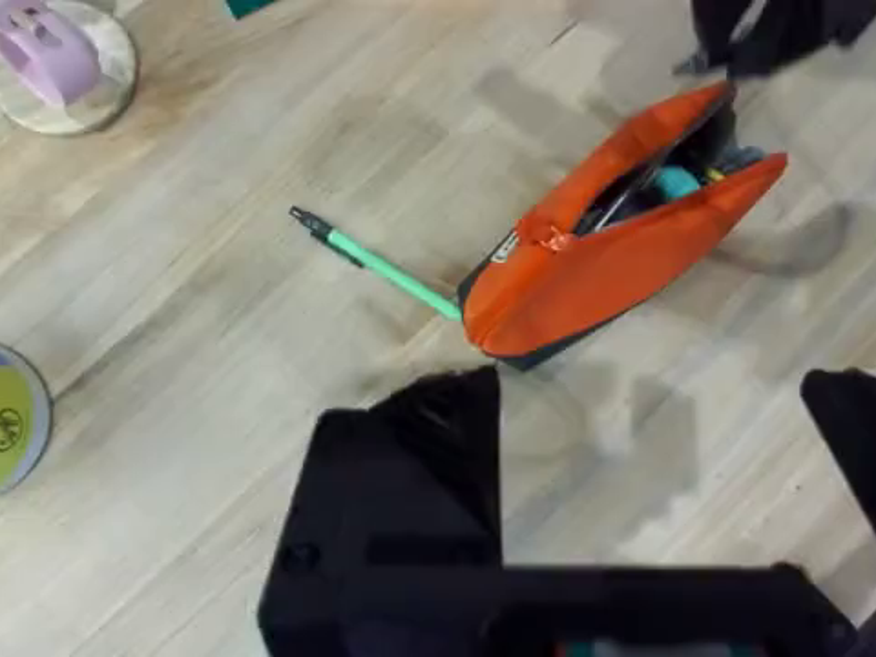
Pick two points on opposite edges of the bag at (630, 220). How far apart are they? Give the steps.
Real span ≈ 23.5 cm
Edge pixels: (487, 353), (735, 124)
Apparent span = √((735 - 487)² + (353 - 124)²) = 338 px
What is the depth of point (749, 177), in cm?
39.8
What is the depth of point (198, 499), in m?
0.449
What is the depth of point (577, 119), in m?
0.490
